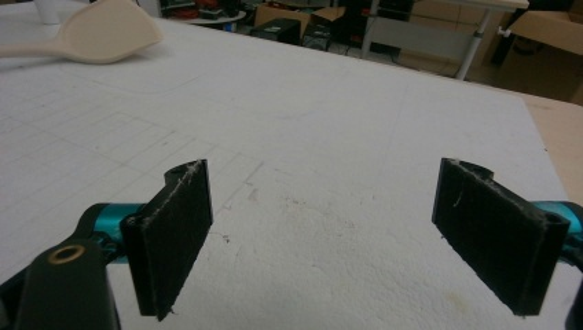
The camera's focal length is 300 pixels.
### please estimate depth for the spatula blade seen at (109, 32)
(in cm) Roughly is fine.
34 cm.

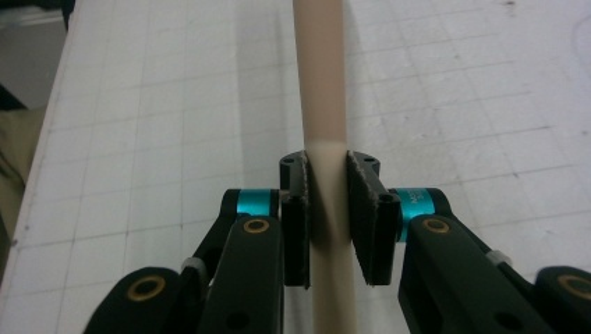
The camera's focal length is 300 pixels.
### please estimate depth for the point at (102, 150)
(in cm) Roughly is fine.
14 cm.

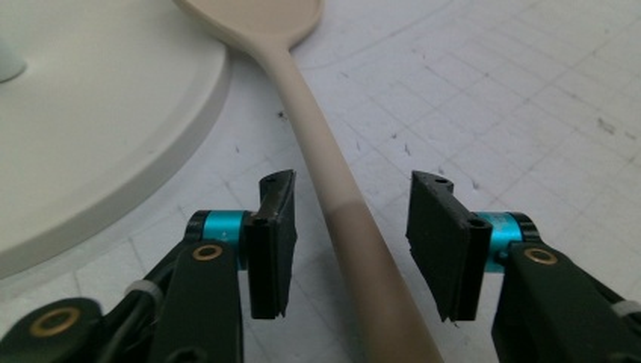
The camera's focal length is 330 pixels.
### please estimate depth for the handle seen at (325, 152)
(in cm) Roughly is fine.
11 cm.

